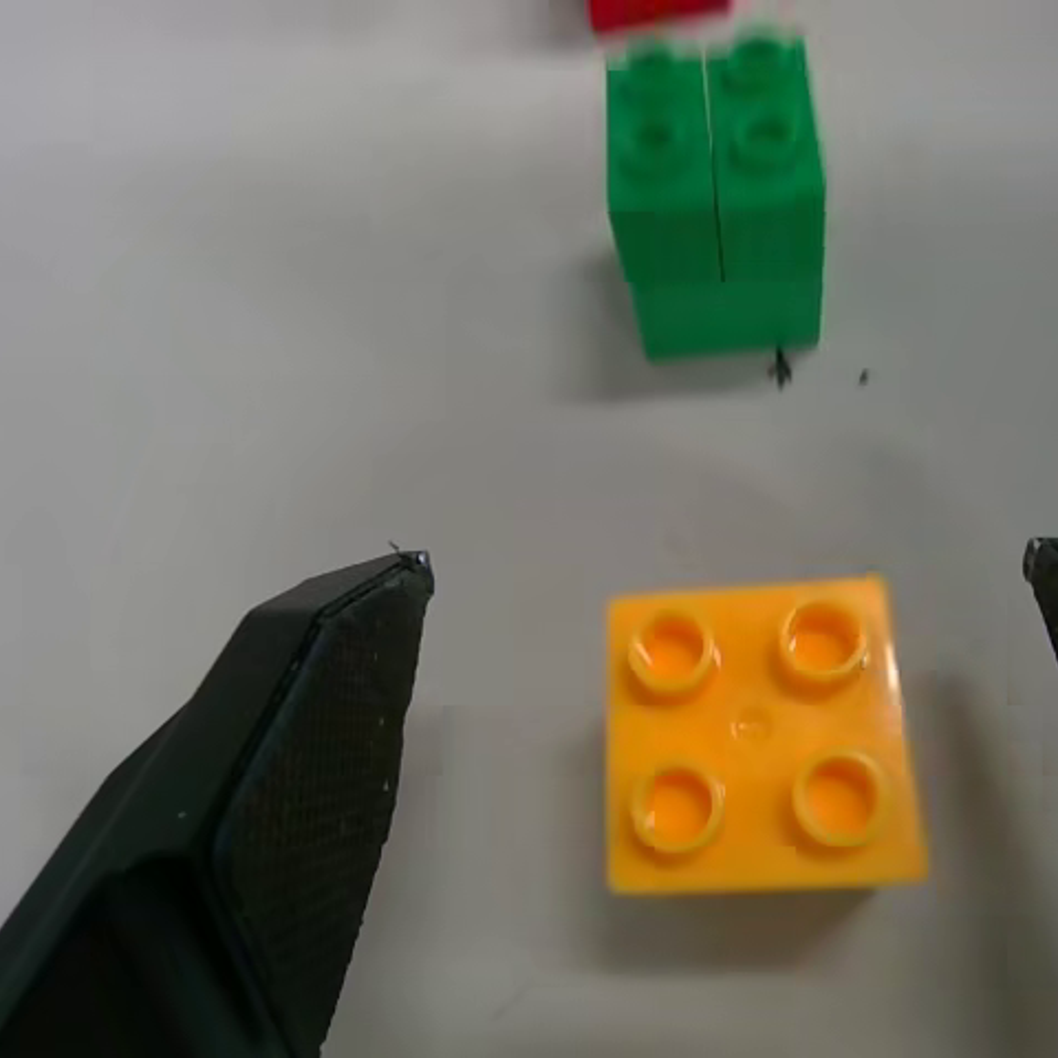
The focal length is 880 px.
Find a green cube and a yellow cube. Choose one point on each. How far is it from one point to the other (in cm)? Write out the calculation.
Green cube: pixel (657, 111), depth ~ 12.3 cm
Yellow cube: pixel (759, 772), depth ~ 9.0 cm
Offset in the image plane ~ 8.5 cm
Depth offset = 12.3 - 9.0 = 3.3 cm
Total distance = sqrt(offset in the image plane**2 + depth offset**2) = sqrt(8.5**2 + 3.3**2) = 9.1 cm
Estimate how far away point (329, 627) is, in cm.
7.5
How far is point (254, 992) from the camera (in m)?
0.061
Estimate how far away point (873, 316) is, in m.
0.150
